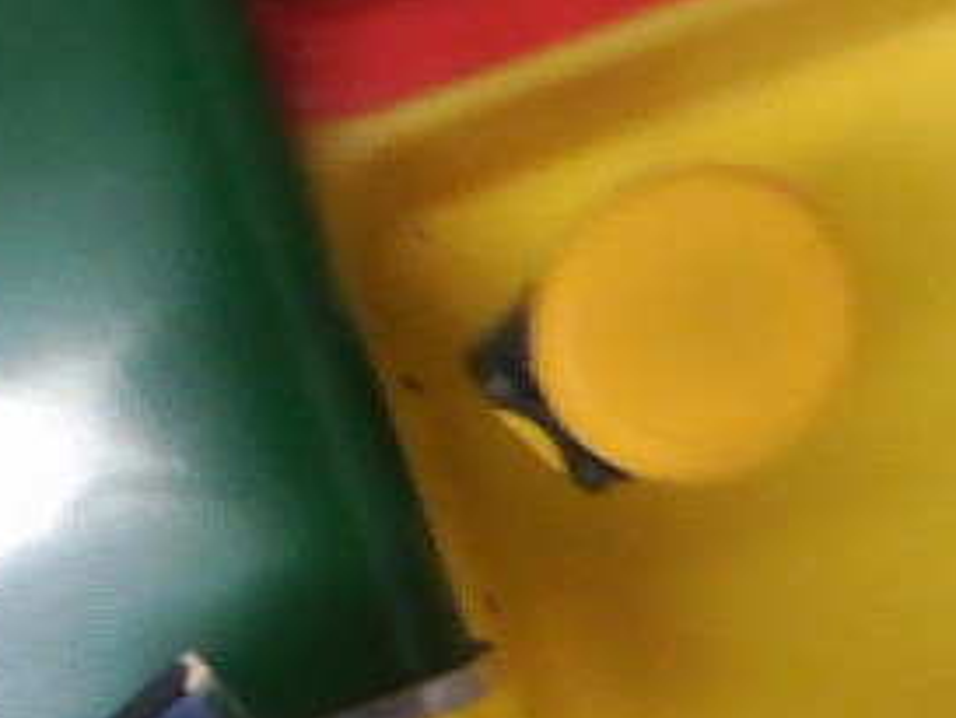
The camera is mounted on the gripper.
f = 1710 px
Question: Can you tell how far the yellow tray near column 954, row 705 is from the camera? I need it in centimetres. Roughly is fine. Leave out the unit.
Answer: 27

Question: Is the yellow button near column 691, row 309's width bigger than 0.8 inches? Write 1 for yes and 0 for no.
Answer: 1

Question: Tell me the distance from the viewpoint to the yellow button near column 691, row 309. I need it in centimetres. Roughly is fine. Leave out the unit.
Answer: 19

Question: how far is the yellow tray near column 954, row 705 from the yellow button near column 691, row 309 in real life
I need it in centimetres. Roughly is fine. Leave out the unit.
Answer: 11

